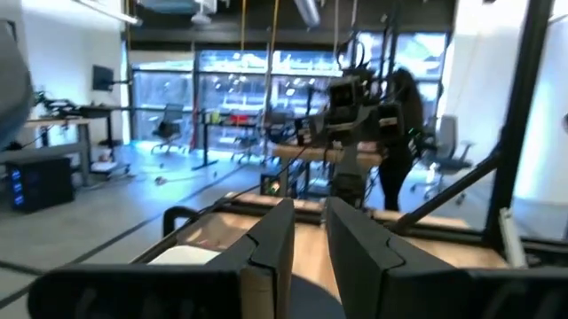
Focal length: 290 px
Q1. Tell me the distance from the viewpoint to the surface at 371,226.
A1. approx. 8 cm

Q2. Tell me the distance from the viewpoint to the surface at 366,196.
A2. approx. 79 cm

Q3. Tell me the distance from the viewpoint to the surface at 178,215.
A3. approx. 73 cm

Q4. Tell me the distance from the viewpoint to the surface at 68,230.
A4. approx. 246 cm

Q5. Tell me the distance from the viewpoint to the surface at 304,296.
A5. approx. 49 cm

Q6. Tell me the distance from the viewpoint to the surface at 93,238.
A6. approx. 236 cm

